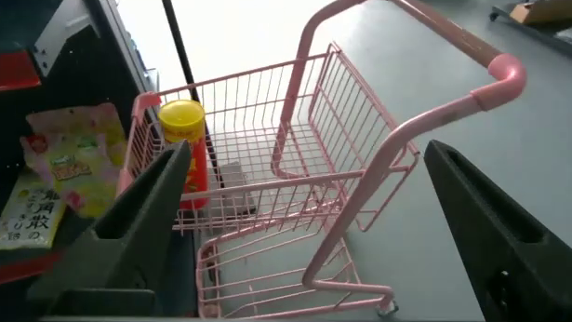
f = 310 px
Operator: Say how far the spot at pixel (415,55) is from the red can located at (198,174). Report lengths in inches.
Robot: Approximately 87.4 in
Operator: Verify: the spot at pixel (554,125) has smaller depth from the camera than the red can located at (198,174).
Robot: No
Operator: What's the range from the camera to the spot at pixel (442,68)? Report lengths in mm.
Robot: Approximately 2161 mm
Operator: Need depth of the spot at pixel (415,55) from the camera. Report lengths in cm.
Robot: Approximately 227.1 cm
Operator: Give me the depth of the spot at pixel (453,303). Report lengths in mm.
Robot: Approximately 1059 mm
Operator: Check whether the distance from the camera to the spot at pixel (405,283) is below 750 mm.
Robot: No
